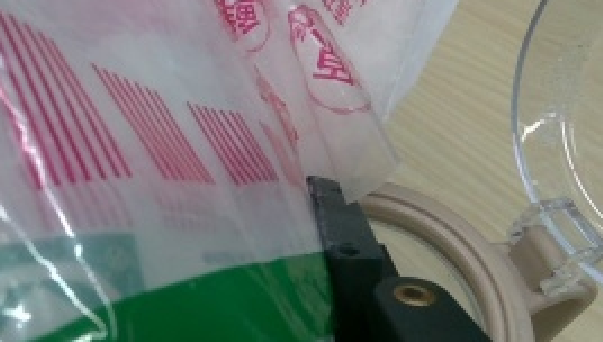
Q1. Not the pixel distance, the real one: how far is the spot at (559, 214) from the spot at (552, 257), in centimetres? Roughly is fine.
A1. 1

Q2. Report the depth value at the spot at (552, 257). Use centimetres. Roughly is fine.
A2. 12

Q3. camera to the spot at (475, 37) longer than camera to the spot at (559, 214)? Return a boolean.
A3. True

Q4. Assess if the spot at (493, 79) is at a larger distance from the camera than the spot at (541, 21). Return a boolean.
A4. True

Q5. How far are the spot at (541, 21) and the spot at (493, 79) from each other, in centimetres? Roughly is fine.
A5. 22

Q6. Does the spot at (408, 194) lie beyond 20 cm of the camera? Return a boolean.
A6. False

